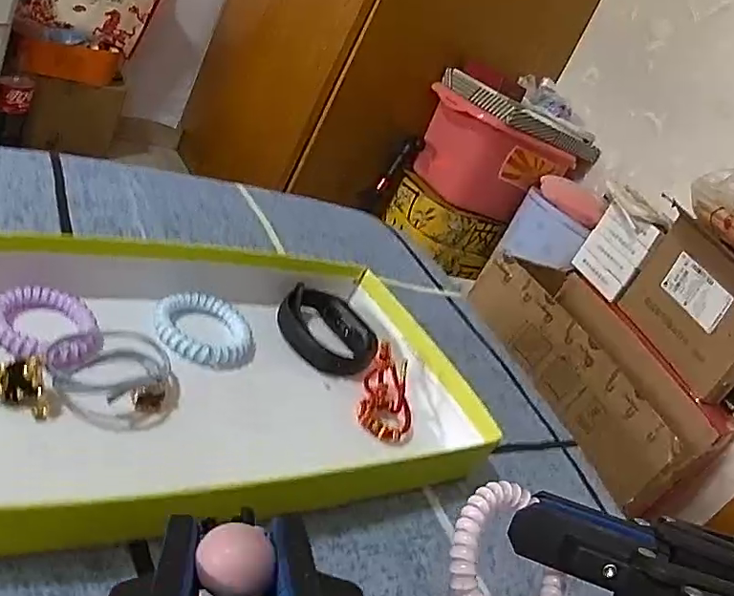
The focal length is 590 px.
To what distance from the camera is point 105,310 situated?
275 mm

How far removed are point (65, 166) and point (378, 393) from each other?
27.0 centimetres

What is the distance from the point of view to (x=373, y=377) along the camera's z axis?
0.333 metres

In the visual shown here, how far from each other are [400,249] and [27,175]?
32.4cm

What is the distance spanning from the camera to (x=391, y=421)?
1.039 feet

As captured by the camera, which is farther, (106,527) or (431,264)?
(431,264)

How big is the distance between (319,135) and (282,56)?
0.269 meters

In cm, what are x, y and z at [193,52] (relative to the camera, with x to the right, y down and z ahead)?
(-51.0, -80.4, 171.4)

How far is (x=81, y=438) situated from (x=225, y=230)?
22.4 cm

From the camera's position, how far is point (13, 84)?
1.218 m

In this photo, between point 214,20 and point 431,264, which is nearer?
point 431,264

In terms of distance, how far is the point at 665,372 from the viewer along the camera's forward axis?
34.34 inches

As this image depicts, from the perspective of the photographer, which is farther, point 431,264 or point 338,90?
point 338,90

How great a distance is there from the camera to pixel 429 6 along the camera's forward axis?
1.092m

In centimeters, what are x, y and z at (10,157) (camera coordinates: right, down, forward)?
(-24.3, -10.9, 35.2)

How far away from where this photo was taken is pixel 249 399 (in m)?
0.275

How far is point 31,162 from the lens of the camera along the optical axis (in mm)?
360
